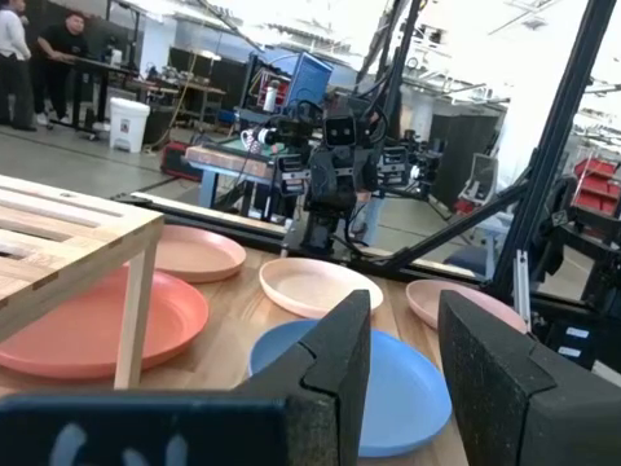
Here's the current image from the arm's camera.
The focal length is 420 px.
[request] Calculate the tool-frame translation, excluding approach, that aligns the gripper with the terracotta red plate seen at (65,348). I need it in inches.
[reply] 11.4 in to the left, then 6.7 in down.
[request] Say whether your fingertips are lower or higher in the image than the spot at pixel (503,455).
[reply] Higher.
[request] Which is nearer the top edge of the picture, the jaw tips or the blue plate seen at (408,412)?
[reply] The jaw tips.
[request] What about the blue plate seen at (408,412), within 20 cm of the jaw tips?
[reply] No.
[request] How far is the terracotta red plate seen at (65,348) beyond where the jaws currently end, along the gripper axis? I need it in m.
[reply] About 0.222 m.
